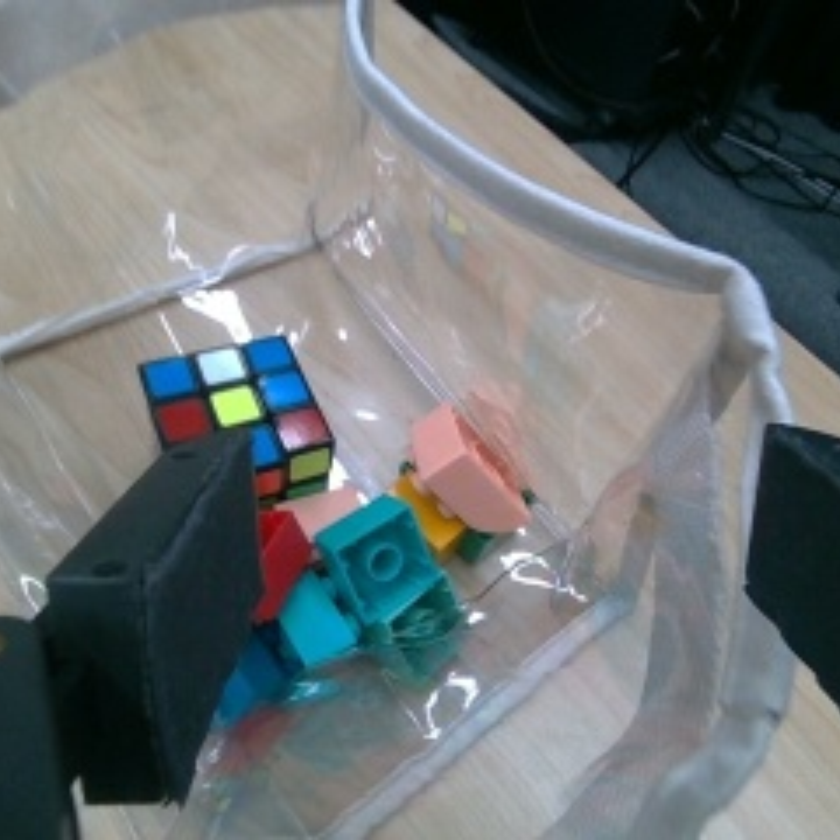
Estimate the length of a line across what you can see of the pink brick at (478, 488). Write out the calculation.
True span ≈ 5.4 cm
Edge pixels: (414, 425), (516, 526)
Span in pixels = √((516 - 414)² + (526 - 425)²) = 144 px
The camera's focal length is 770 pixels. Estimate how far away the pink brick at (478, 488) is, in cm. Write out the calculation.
Distance = focal length · true span / span in pixels = 770 · 5.4 / 144 = 28.9 cm
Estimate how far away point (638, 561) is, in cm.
29.4
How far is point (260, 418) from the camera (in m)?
0.27
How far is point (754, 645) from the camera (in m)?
0.10
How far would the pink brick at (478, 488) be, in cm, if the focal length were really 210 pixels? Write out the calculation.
Distance = focal length · true span / span in pixels = 210 · 5.4 / 144 = 7.9 cm
